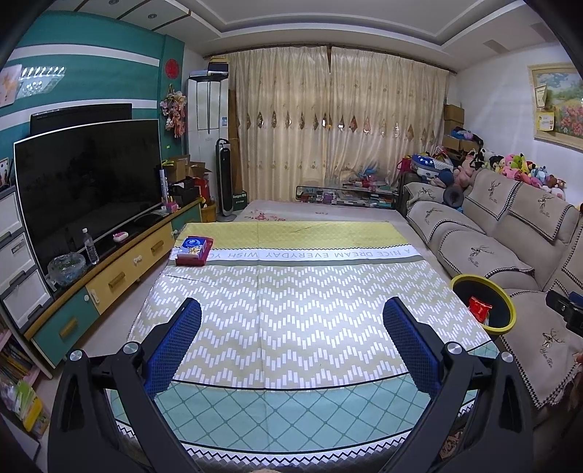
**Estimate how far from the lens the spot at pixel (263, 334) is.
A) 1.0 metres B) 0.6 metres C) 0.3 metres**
C)

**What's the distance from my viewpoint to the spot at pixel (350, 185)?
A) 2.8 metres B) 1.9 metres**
A)

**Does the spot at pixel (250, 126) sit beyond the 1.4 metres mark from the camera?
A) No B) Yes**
B)

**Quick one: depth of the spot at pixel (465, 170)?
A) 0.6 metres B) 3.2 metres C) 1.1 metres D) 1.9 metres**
D)

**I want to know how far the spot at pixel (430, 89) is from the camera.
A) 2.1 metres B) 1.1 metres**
A)

